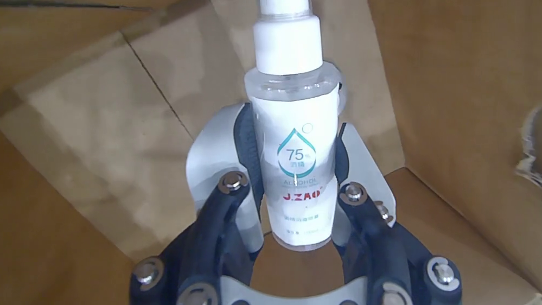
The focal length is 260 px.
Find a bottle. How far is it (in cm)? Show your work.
Location: (291, 86)
Opposite edges: (245, 87), (338, 89)
Size in the image = sqrt((338 - 245)^2 + (89 - 87)^2) = 93 px
Actual size: about 3.9 cm
Distance from the camera = focal length * actual size / size in the image = 260 * 3.9 / 93 = 10.9 cm
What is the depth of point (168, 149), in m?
0.228
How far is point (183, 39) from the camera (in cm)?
20.0
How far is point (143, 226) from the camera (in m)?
0.245
